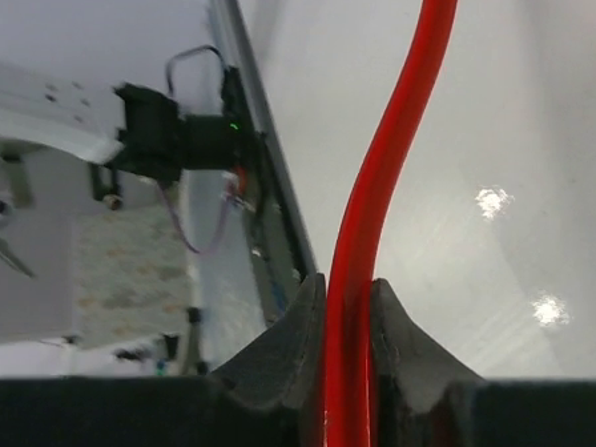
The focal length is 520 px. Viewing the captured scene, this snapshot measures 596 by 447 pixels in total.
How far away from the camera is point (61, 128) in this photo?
480mm

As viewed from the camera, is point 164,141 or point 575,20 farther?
point 164,141

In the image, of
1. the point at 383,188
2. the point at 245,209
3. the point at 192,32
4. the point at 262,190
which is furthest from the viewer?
the point at 192,32

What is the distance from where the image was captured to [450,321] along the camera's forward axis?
0.252 metres

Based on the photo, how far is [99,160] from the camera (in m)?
0.528

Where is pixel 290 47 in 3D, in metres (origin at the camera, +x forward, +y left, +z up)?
(0.450, 0.006, 0.152)

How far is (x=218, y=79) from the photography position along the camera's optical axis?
0.707m

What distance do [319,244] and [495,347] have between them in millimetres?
205

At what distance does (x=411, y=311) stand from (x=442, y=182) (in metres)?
0.078

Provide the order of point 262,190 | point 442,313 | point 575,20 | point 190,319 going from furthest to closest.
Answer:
point 190,319 → point 262,190 → point 442,313 → point 575,20

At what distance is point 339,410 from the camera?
0.115 meters

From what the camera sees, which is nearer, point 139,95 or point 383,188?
point 383,188

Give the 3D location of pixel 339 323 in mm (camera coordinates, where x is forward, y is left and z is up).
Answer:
(126, -10, -24)

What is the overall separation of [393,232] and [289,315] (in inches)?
7.89

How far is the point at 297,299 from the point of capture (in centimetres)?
12.0

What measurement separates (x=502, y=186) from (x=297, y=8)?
0.284m

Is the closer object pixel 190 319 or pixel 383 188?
pixel 383 188

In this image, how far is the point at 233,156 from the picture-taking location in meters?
0.599

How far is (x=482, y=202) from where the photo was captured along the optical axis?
0.225 meters

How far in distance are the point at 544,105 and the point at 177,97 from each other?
0.812m

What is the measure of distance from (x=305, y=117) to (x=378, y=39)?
0.425ft

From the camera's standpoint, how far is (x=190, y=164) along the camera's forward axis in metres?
0.588

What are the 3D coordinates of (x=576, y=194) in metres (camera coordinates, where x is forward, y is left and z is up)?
(0.176, -0.099, 0.010)
